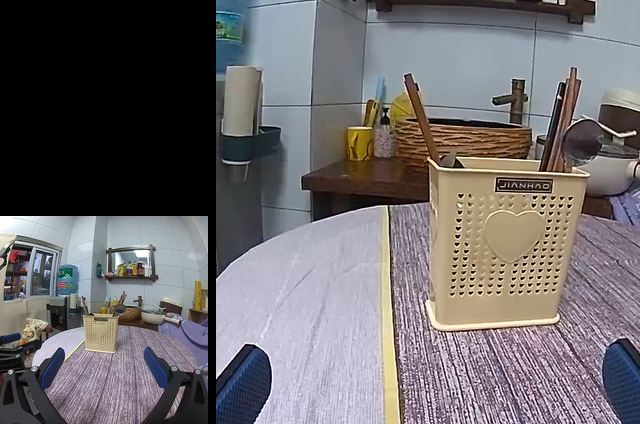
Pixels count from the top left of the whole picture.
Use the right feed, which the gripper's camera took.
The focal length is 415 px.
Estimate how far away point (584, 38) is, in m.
1.248
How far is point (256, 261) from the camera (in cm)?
50.1
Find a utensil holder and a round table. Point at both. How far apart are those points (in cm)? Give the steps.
Utensil holder: at (506, 246), depth ~ 36.6 cm
Round table: at (506, 414), depth ~ 27.5 cm
Gap in the image plane ~ 11.9 cm
Depth gap = 36.6 - 27.5 = 9.1 cm
Distance = sqrt(gap in the image plane**2 + depth gap**2) = sqrt(11.9**2 + 9.1**2) = 15.0 cm
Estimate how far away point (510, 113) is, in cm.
128.3
